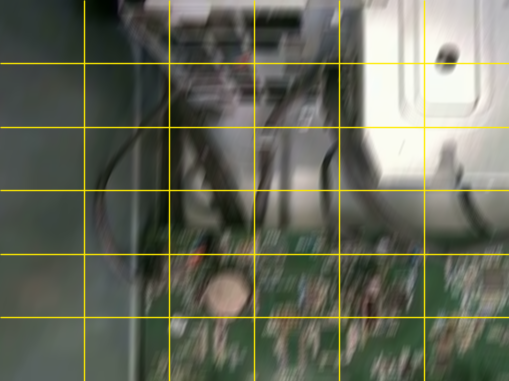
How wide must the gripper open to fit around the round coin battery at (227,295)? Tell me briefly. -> About 0.022m, judging by the image.
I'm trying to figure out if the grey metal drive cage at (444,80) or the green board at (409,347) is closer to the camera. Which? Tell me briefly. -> The grey metal drive cage is closest.
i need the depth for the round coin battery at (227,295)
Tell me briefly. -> 0.206m.
